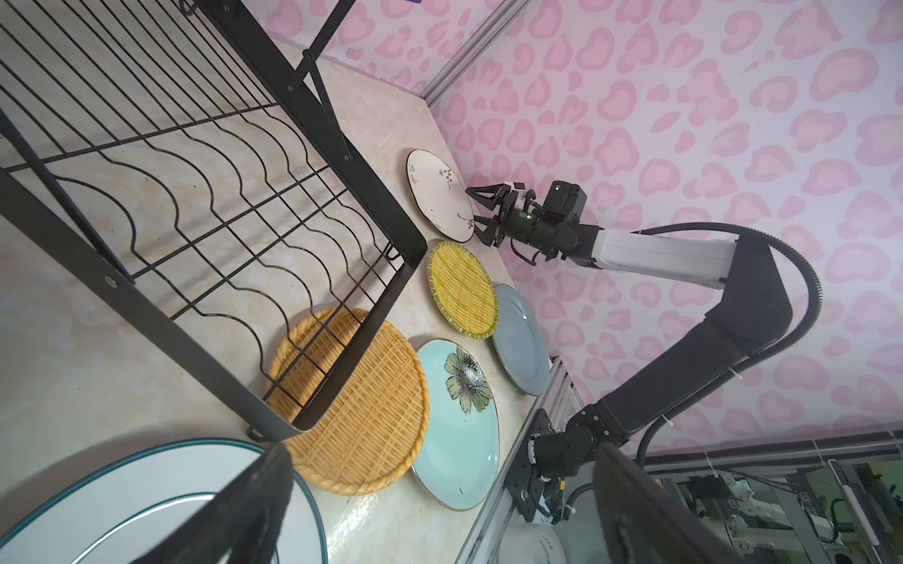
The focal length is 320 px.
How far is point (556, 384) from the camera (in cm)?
74.7
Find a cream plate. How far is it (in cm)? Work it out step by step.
Pixel: (443, 202)
Edge pixels: (410, 153), (469, 238)
Span in pixels = √((469 - 410)² + (238 - 153)²) = 103 px
Physical span ≈ 20.4 cm
Depth = focal length · physical span / span in pixels = 320 · 20.4 / 103 = 63.4 cm
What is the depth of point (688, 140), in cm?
61.5
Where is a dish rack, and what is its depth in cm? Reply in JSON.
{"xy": [186, 179], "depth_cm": 30.1}
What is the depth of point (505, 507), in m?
0.459
